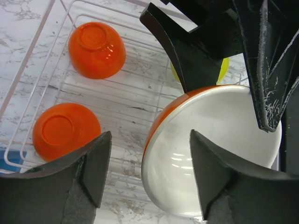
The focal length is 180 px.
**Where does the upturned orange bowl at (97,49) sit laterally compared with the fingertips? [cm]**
left: 9 centimeters

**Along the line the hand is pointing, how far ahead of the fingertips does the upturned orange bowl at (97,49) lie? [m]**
approximately 0.20 meters

